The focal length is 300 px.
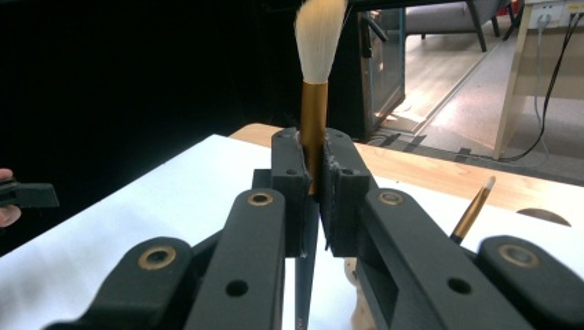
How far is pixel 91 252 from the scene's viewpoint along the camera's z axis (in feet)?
1.273

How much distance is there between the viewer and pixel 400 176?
1.414ft

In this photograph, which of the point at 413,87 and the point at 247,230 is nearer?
the point at 247,230

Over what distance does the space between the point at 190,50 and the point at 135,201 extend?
3.177ft

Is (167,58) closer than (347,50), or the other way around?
(167,58)

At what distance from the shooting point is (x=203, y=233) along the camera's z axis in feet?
1.247

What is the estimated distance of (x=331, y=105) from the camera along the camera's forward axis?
1506 mm

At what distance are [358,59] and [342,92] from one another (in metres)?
0.170

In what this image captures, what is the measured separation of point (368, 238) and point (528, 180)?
0.408 meters

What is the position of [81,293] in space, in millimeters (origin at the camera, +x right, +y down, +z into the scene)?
(-234, 145, 333)

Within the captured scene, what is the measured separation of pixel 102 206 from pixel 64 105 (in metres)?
0.685

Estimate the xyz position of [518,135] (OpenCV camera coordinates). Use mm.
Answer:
(1209, -156, 1577)

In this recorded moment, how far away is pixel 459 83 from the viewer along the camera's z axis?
223.0cm

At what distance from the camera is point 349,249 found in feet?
0.292

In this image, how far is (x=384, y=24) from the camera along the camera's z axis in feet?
5.203

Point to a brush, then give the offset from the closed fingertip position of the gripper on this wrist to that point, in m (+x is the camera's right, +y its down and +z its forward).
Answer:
(317, 83), offset (0.000, -0.032, -0.017)

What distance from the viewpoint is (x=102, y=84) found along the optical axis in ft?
3.351

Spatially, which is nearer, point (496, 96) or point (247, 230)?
point (247, 230)
